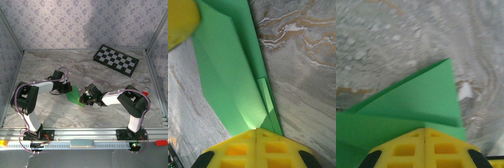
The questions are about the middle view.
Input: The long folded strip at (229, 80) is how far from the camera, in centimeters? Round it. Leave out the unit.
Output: 11
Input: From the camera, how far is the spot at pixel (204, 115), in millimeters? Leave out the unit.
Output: 164
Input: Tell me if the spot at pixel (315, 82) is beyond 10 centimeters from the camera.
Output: No.
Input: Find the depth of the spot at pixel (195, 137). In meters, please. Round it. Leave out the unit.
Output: 0.20
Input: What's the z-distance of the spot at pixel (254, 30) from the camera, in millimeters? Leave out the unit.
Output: 80
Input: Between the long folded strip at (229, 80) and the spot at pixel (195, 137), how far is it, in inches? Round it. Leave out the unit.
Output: 6
